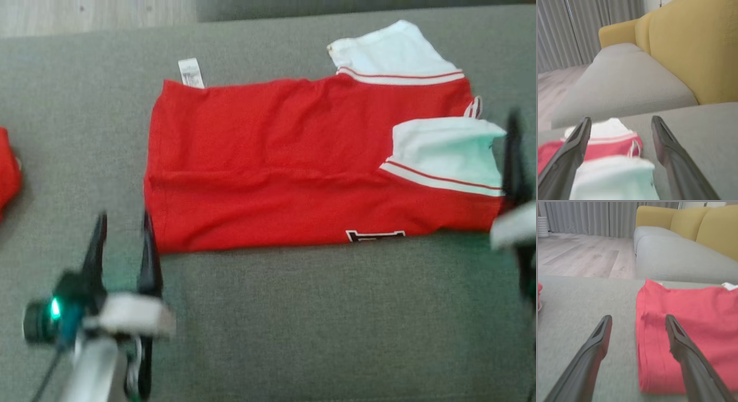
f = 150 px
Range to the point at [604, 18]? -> It's roughly 315.8 cm from the lens.
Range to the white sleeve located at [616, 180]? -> It's roughly 18.1 cm from the lens.
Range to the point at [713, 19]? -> It's roughly 46.6 cm from the lens.
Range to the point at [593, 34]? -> It's roughly 324.8 cm from the lens.
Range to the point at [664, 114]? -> It's roughly 38.3 cm from the lens.
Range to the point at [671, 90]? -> It's roughly 58.6 cm from the lens.
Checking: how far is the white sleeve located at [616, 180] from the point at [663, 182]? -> About 6.7 cm, straight-line.
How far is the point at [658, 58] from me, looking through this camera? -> Its depth is about 118.2 cm.
